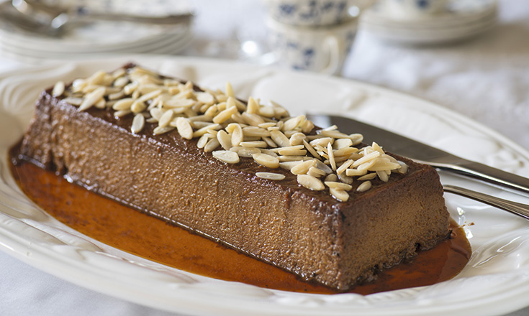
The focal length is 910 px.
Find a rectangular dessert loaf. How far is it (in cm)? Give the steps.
Location: (240, 174)
Edges: (35, 110), (444, 237)
Apparent span = sqrt((444 - 35)^2 + (237 - 110)^2) = 428 px
Physical span ≈ 21.0 cm
Distance from the camera = focal length * physical span / apparent span = 910 * 21.0 / 428 = 44.6 cm
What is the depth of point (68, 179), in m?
0.514
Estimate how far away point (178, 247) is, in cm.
44.4
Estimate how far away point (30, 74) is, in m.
0.570
